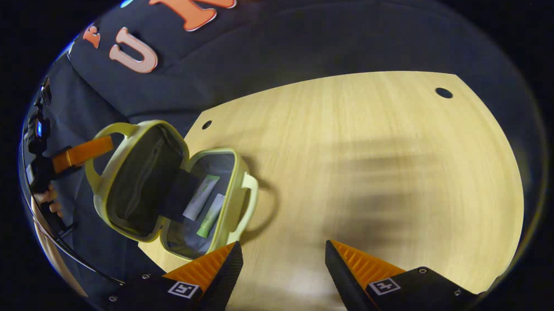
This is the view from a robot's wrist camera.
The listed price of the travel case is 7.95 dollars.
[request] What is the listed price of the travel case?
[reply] 7.95 dollars
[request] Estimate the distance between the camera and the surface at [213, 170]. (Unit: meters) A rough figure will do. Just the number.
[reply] 0.47
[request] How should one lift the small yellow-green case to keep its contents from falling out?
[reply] Close the lid before lifting it.
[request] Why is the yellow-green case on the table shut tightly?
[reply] The case is not shut; it is standing open.
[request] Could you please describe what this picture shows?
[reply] A wide-angle view shows an open yellow-green case with small items inside on a pale wooden table, with orange and black gripper fingers at the bottom edge and dark fabric behind.
